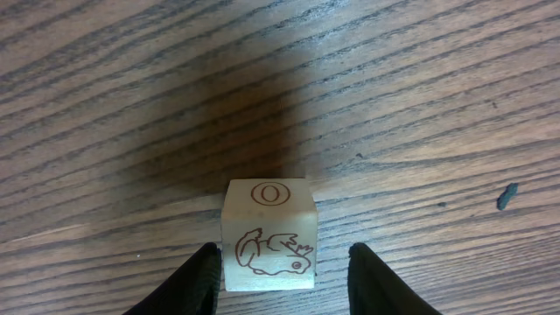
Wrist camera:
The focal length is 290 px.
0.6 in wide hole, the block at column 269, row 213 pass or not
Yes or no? No
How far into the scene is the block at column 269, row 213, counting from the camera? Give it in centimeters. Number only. 9.0
